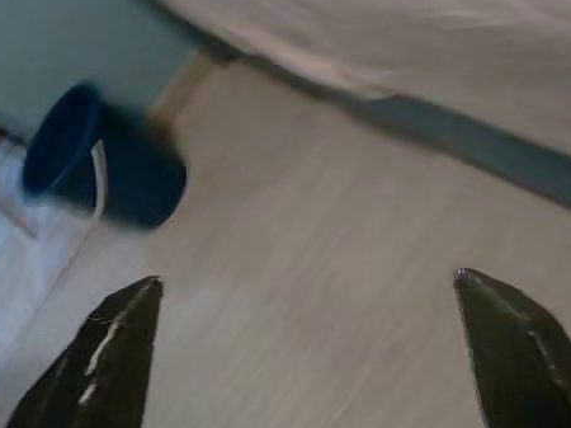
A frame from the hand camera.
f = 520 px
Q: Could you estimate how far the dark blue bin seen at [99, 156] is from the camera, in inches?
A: 37.2 in.
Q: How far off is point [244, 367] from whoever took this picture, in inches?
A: That's 34.5 in.
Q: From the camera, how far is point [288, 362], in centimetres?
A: It's 84.9 cm away.
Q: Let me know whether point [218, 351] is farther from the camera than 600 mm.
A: yes
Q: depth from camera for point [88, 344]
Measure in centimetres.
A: Approximately 8.0 cm.
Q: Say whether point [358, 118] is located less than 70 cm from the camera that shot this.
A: no
